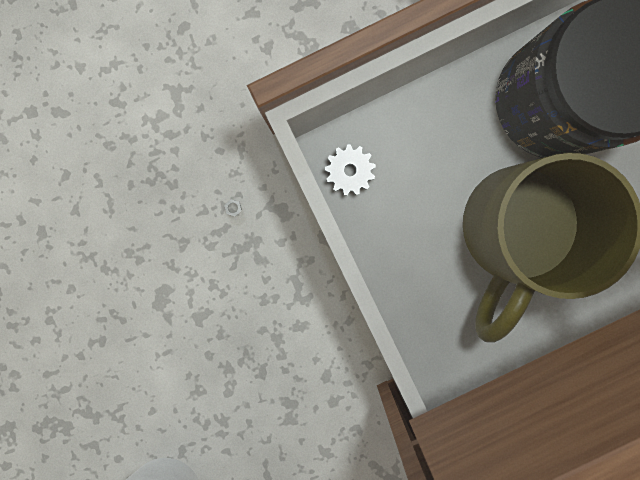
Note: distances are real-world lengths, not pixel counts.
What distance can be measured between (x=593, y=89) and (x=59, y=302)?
345 millimetres

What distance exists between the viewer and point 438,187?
0.52 metres

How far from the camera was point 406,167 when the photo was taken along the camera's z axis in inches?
20.54

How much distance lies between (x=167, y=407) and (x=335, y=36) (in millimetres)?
259

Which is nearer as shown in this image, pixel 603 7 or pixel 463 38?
pixel 603 7

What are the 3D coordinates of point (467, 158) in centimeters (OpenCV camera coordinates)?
(9.2, -5.1, 52.2)

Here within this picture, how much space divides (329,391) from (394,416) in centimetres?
9.6

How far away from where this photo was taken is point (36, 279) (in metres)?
0.53

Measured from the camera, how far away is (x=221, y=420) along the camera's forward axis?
53.7 cm

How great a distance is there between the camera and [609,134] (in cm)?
40.2

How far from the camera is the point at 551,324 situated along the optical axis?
525 mm

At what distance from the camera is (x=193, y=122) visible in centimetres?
53.1

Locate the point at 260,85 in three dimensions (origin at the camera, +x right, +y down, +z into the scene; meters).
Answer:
(-0.028, -0.072, 0.390)

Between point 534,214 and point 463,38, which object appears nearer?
point 463,38

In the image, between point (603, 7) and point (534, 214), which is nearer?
point (603, 7)

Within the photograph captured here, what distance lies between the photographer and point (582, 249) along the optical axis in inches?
19.55

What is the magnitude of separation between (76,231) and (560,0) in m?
0.32
